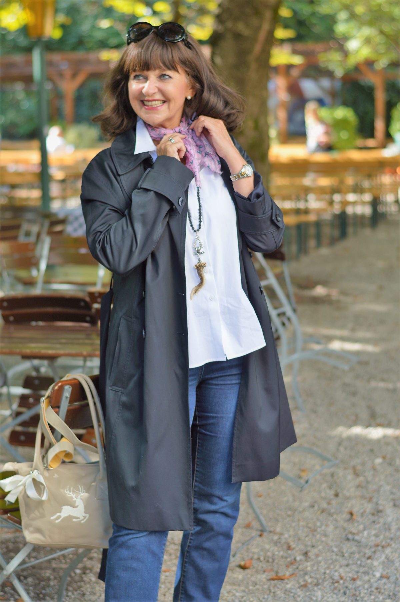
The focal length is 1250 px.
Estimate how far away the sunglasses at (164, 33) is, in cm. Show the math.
Endpoints: (127, 32), (187, 36)
True size ≈ 14.0 cm
Apparent size = √((187 − 127)² + (36 − 32)²) = 60 px
Distance = focal length × true size / apparent size = 1250 × 14.0 / 60 = 291.7 cm
